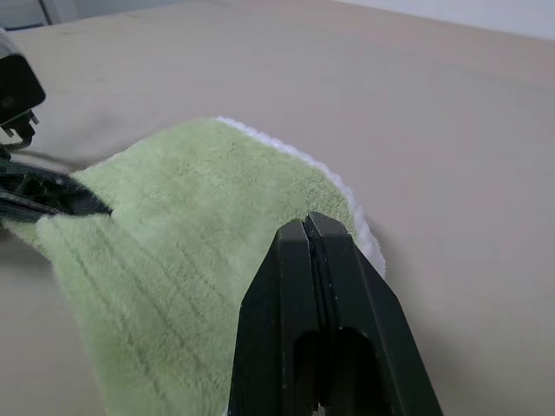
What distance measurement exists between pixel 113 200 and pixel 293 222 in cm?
10.1

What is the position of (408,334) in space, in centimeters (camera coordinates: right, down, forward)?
(2.4, 2.2, 6.0)

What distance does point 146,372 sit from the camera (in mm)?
92

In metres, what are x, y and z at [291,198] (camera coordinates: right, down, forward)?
(0.007, -0.003, 0.132)

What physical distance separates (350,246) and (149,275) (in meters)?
0.07

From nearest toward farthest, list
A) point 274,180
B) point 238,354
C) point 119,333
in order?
1. point 238,354
2. point 119,333
3. point 274,180

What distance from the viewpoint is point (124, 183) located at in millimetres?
166

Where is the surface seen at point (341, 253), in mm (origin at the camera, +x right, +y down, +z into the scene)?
(14, 9, 70)

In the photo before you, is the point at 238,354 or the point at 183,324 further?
the point at 183,324

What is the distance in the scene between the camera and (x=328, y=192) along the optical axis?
13.4 centimetres

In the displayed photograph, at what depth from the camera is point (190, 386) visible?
88mm

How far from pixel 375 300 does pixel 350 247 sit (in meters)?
0.01

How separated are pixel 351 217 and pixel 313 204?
1.5 centimetres

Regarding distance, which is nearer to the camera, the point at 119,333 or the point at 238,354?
the point at 238,354

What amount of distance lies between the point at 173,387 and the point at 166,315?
0.83 inches

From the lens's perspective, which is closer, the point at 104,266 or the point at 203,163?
the point at 104,266

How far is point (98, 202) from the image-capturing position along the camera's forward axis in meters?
0.15

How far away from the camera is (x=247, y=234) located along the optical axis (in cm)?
12.5

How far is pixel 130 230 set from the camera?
5.23 inches

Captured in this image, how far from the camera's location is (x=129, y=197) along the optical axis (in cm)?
15.5

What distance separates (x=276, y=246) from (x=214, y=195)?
75 millimetres

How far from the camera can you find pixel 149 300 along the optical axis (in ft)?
0.35

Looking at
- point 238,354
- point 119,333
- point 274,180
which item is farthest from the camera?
point 274,180
